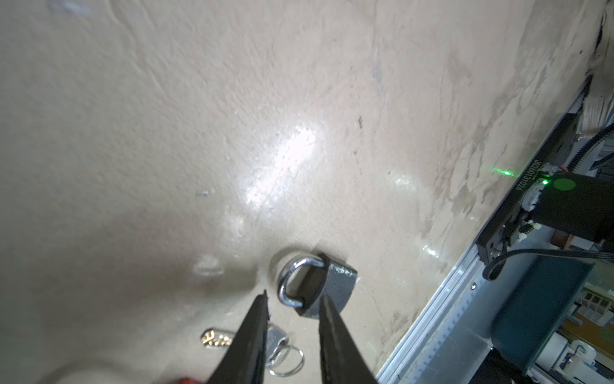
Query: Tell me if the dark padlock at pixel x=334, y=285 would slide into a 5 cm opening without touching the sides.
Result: Yes.
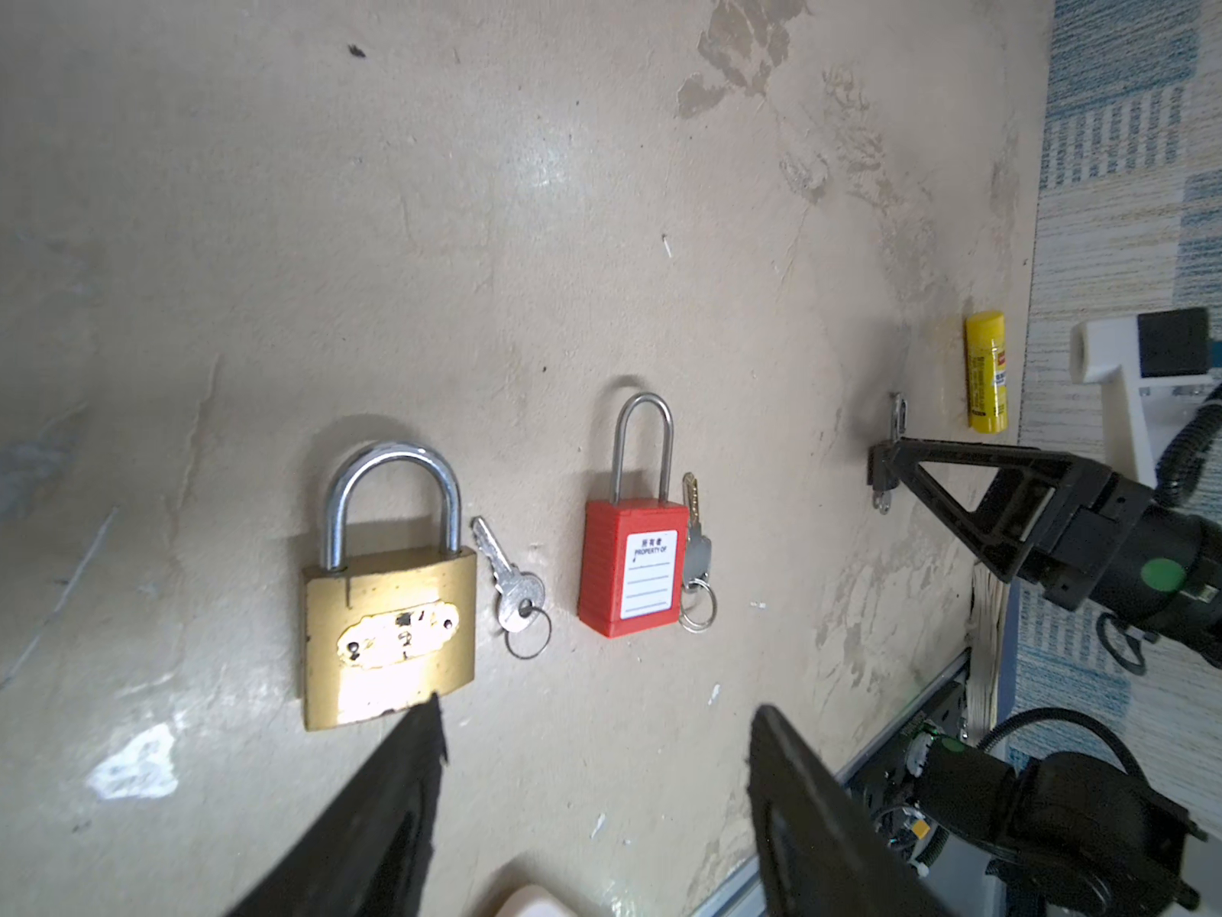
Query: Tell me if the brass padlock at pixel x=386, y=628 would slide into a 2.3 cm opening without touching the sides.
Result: No.
